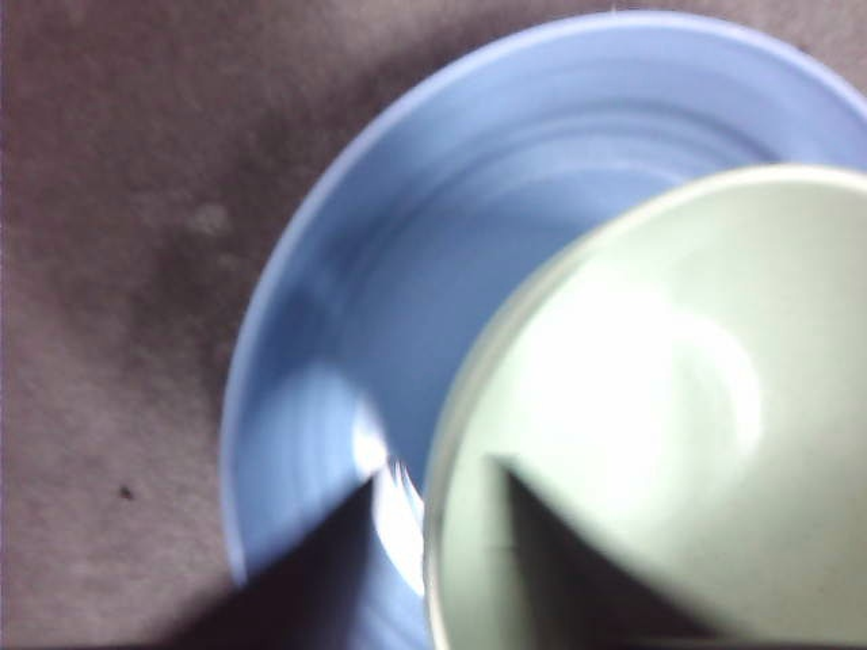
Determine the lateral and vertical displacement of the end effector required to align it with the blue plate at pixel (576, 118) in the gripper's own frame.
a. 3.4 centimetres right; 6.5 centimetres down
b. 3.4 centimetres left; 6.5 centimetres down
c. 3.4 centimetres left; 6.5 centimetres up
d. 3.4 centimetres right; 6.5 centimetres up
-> d. 3.4 centimetres right; 6.5 centimetres up
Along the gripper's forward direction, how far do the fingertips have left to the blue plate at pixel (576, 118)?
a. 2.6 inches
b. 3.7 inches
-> a. 2.6 inches
